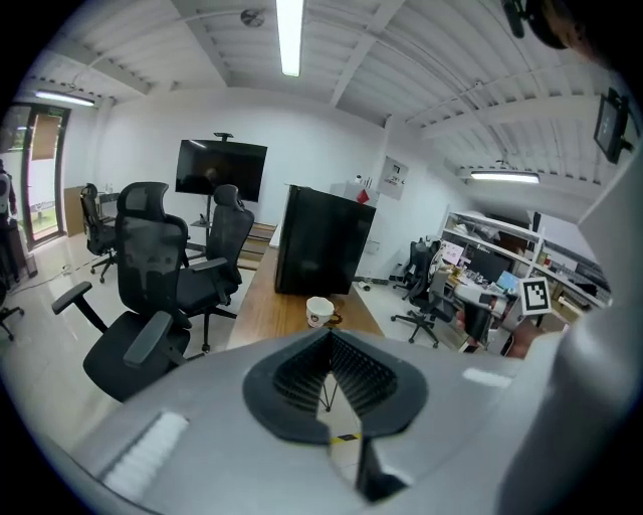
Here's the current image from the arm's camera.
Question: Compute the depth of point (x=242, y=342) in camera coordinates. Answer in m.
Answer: 0.395 m

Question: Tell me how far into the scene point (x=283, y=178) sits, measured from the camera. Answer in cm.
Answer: 198.1 cm

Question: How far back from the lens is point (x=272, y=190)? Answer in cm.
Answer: 201.0 cm

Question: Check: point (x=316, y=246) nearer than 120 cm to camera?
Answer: Yes

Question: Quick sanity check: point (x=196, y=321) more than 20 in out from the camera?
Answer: Yes

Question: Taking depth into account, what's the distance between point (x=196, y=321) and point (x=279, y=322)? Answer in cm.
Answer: 119.6 cm

